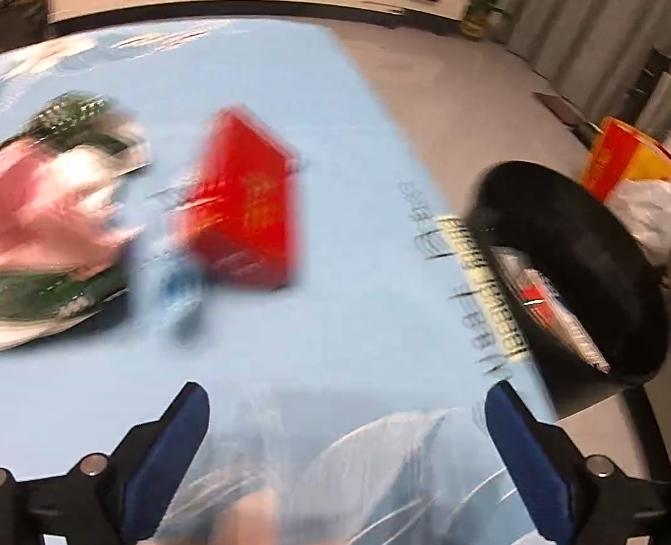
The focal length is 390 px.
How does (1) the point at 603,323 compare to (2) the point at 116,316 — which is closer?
(2) the point at 116,316

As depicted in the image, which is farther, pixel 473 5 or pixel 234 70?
pixel 473 5

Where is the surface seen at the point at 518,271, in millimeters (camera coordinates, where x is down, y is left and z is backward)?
(-2, -191, -372)

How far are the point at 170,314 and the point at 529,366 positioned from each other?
19.8 centimetres

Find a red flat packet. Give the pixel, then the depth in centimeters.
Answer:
[244,209], 17.1 centimeters

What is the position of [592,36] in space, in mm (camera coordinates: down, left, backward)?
(-1337, -1417, -1498)

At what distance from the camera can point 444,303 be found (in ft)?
0.70

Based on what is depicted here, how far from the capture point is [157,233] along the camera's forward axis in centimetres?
20.1

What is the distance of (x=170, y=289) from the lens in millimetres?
156

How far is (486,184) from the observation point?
28.1 centimetres

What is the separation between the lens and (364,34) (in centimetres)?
155.5

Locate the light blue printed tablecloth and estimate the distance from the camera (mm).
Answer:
(310, 320), 191 mm

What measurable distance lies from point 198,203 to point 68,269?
0.07 m

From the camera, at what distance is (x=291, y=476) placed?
0.15 metres

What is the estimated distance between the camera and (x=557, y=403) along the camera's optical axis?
24.0 centimetres

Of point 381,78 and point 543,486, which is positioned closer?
point 543,486

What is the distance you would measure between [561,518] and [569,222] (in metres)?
0.37

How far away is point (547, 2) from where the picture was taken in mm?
1681

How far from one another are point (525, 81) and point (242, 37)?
6.459 feet
